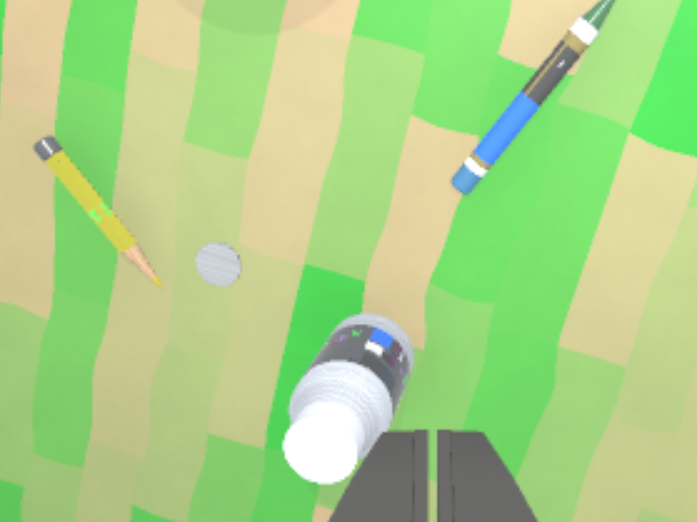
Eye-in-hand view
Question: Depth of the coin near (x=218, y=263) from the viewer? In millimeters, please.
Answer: 436 millimeters

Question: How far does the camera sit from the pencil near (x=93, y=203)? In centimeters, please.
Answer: 43.3 centimeters

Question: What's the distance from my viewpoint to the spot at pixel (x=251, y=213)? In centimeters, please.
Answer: 42.6 centimeters

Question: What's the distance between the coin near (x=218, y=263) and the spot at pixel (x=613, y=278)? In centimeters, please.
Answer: 18.9 centimeters

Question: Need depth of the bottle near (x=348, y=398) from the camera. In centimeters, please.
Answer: 35.8 centimeters

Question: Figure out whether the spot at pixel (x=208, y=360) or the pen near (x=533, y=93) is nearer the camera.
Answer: the pen near (x=533, y=93)

